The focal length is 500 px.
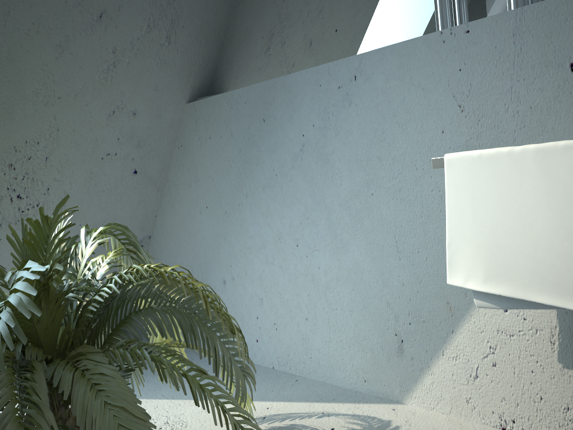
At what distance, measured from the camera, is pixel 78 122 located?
6.50 ft

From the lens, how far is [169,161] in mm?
2454

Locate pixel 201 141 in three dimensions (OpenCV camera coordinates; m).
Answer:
(-0.39, -0.34, 2.28)

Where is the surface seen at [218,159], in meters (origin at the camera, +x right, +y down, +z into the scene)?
(-0.30, -0.25, 2.22)

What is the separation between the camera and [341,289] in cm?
187

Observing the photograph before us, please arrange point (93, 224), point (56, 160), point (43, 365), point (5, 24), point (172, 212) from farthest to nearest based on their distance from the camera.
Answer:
1. point (172, 212)
2. point (93, 224)
3. point (56, 160)
4. point (5, 24)
5. point (43, 365)

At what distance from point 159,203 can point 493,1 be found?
5.87ft

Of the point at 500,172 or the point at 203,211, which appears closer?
the point at 500,172

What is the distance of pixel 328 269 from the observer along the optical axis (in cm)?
190

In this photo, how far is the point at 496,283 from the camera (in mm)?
1259

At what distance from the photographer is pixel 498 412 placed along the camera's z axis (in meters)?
1.53

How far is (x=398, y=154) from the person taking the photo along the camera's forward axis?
1615 mm

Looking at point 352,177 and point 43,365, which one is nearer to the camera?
point 43,365

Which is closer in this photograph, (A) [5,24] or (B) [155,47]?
(A) [5,24]

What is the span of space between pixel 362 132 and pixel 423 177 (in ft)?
0.88

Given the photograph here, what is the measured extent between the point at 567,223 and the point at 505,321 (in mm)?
456

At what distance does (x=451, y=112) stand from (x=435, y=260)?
466mm

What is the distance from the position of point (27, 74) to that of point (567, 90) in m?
1.70

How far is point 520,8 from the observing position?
1.30 meters

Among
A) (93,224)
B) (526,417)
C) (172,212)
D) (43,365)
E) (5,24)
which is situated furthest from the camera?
(172,212)

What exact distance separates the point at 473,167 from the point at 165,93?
1439 mm

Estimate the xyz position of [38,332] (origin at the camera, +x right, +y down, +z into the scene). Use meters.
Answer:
(-0.58, 0.27, 1.15)

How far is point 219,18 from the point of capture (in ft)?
7.06
